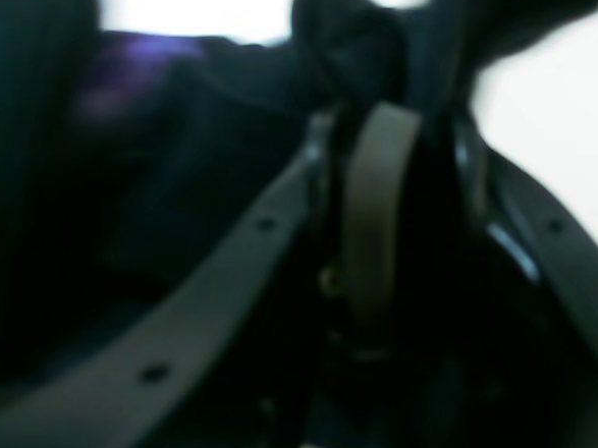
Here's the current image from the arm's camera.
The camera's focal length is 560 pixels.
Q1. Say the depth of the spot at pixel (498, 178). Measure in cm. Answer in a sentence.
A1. From the viewpoint of this photo, the spot at pixel (498, 178) is 8.9 cm away.

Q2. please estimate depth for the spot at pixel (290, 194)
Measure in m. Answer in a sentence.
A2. The z-distance from the camera to the spot at pixel (290, 194) is 0.093 m.

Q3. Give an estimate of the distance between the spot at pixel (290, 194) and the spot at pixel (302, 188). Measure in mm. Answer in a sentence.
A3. The spot at pixel (290, 194) and the spot at pixel (302, 188) sit about 2 mm from each other.

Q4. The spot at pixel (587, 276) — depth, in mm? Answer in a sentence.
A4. Relative to the camera, the spot at pixel (587, 276) sits at a depth of 66 mm.

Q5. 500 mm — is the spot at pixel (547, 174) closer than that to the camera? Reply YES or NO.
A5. YES.

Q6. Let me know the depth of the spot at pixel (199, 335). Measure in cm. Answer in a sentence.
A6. The distance between the lens and the spot at pixel (199, 335) is 6.6 cm.

